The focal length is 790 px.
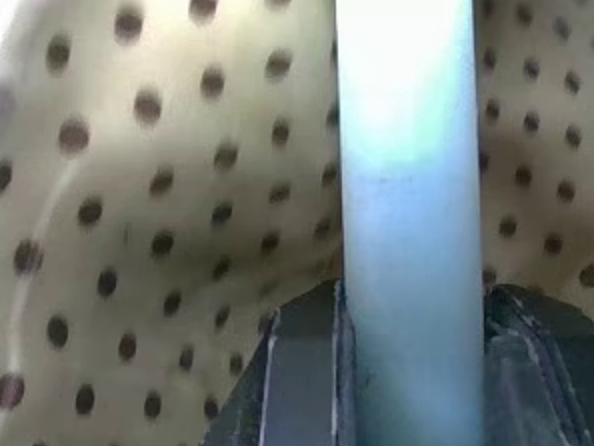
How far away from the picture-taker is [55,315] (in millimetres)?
91

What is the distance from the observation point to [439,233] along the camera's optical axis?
80mm

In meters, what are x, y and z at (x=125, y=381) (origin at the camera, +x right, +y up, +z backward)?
(-0.022, -0.020, -0.100)

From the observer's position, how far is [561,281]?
10.9 cm

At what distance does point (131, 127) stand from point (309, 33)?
2.5 centimetres

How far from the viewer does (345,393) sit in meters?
0.069

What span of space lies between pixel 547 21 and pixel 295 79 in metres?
0.034

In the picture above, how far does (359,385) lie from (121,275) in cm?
3.4

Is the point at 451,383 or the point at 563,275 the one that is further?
the point at 563,275

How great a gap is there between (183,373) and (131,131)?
37 mm

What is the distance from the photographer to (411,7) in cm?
7.9

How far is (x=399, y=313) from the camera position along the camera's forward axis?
8.0 cm

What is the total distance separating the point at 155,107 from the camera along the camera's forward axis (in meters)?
0.089

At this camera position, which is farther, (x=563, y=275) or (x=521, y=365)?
(x=563, y=275)

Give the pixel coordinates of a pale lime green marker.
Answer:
[409, 139]

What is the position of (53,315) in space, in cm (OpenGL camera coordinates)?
(-2.8, -1.0, -9.1)

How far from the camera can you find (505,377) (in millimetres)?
72
